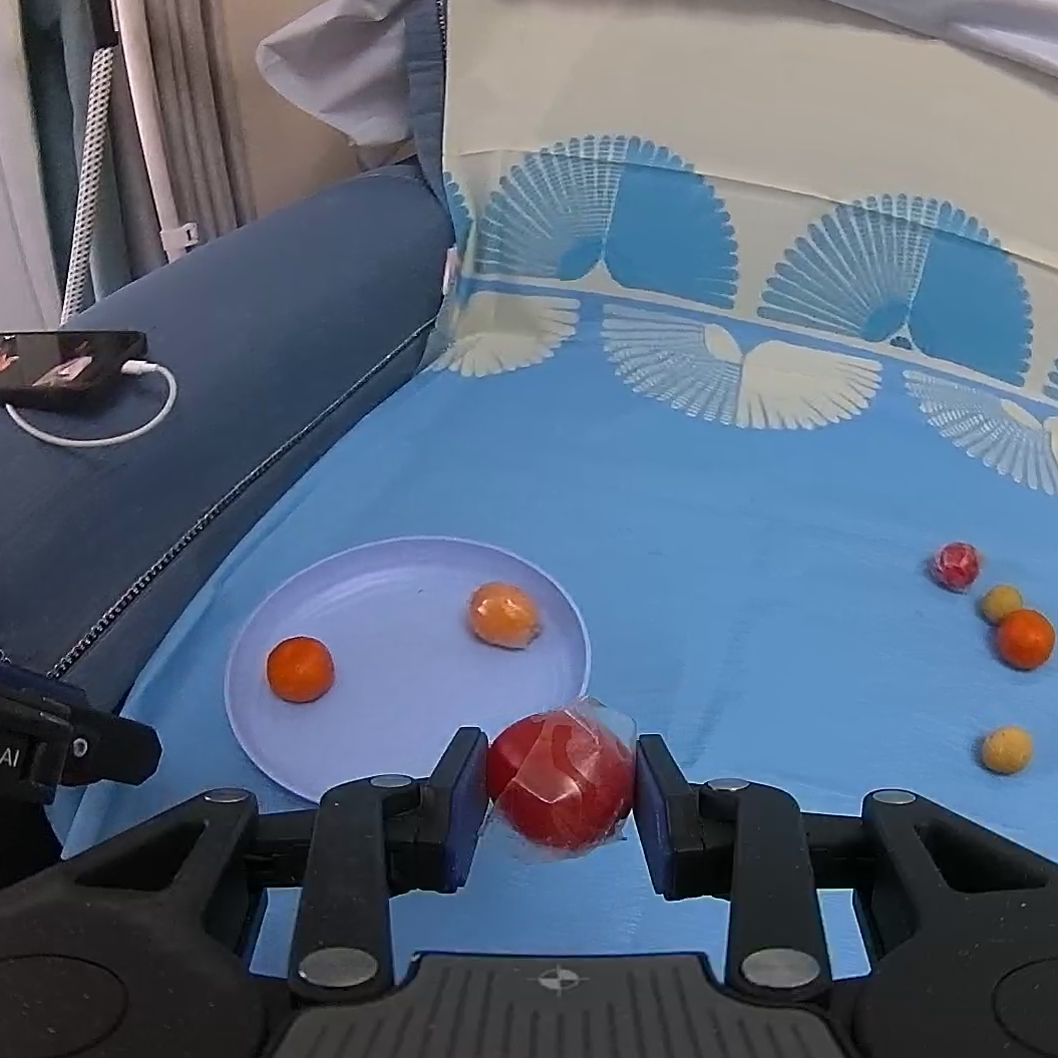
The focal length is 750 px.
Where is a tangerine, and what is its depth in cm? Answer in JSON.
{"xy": [503, 614], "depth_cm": 41.4}
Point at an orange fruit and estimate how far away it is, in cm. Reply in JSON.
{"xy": [303, 664], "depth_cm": 38.2}
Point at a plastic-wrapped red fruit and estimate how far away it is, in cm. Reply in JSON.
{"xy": [559, 772], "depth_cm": 12.6}
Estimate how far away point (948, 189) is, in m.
0.559
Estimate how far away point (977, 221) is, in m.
0.564
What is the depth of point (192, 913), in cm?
6.2
